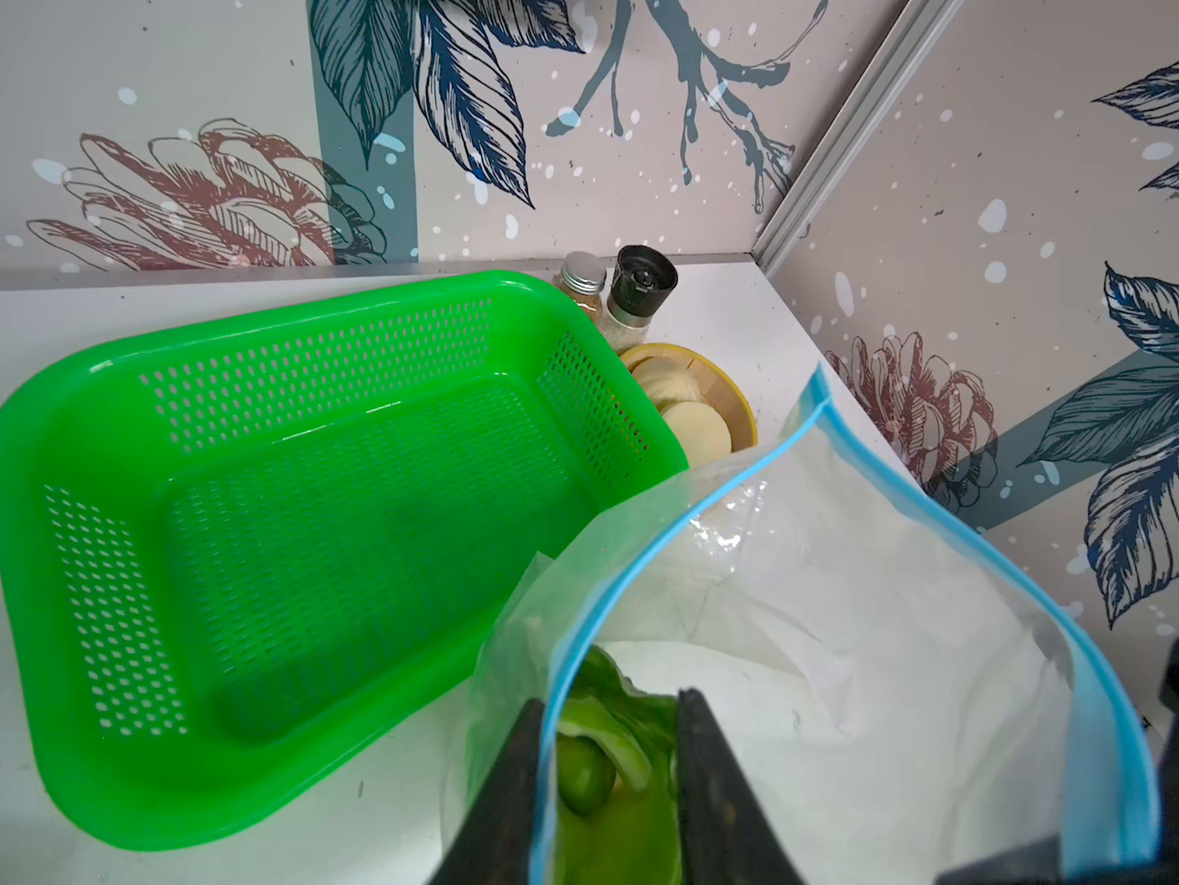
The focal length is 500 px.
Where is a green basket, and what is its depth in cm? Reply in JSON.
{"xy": [279, 495], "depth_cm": 37.3}
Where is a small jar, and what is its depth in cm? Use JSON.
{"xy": [583, 271], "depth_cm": 46.0}
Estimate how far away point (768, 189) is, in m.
0.795
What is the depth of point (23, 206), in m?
0.395
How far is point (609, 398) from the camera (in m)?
0.435
